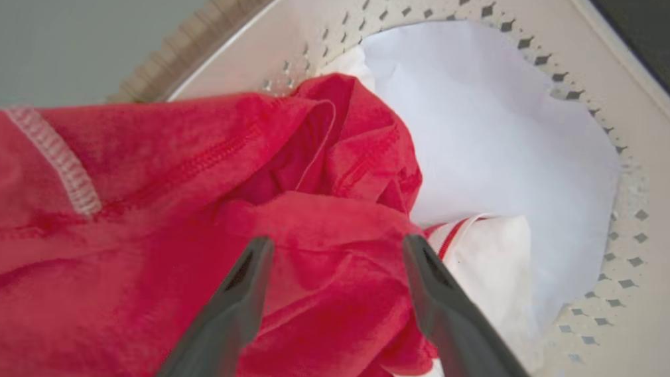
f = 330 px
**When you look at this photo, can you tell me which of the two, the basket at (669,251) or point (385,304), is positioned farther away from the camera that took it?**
The basket at (669,251)

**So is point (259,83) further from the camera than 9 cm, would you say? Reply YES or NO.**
YES

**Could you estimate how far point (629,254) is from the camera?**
16.7 cm

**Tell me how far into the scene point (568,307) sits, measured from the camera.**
18.1 cm

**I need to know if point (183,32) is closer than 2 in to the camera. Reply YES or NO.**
NO

